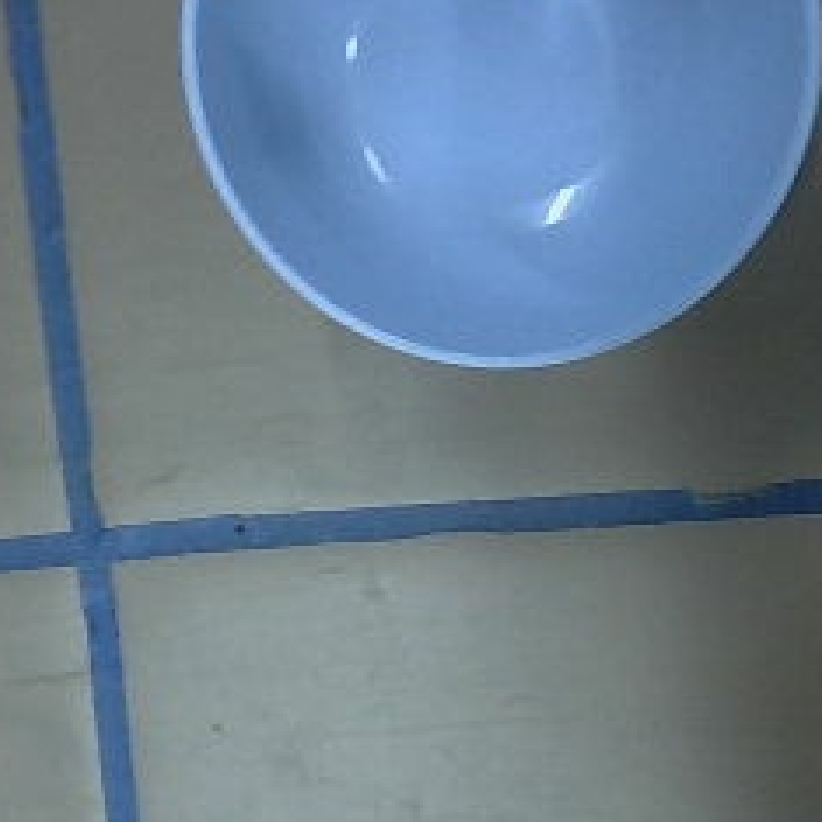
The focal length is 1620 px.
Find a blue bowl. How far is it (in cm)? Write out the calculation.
Pixel: (501, 43)
Opposite edges: (183, 40), (820, 40)
Size in the image = 820 − 183 = 637 px
Actual size ≈ 16.1 cm
Depth = focal length × actual size / size in the image = 1620 × 16.1 / 637 = 40.9 cm
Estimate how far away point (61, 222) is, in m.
0.456
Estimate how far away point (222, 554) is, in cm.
47.0
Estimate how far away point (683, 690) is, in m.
0.473
